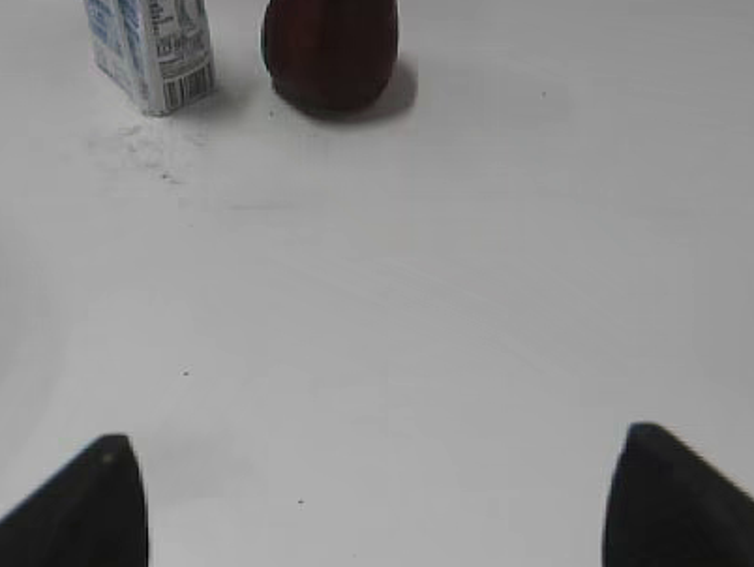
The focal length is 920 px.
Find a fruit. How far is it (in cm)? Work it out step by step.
Position in the image: (329, 23)
Endpoints: (263, 25), (398, 25)
Span in the image = 398 − 263 = 135 px
True span ≈ 7.1 cm
Distance from the camera = focal length × true span ÷ span in the image = 920 × 7.1 ÷ 135 = 48.4 cm
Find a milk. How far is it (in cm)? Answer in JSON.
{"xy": [147, 0], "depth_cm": 45.0}
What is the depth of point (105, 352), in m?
0.41
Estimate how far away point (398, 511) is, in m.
0.36
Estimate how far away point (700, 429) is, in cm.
37.9
